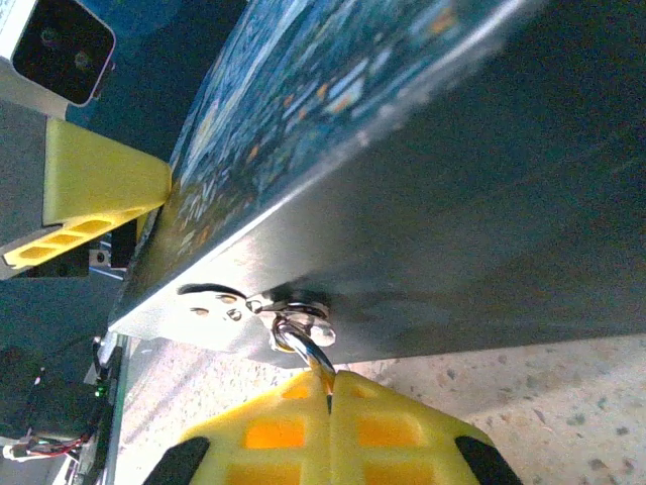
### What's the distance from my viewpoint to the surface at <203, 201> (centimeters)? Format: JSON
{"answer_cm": 8}

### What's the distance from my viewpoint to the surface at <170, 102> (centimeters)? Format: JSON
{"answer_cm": 67}

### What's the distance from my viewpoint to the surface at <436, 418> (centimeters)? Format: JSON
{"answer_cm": 7}

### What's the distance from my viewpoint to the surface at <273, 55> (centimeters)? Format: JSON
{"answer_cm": 8}

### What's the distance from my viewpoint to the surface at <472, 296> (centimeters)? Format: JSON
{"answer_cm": 7}

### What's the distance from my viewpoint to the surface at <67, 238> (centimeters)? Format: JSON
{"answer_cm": 14}

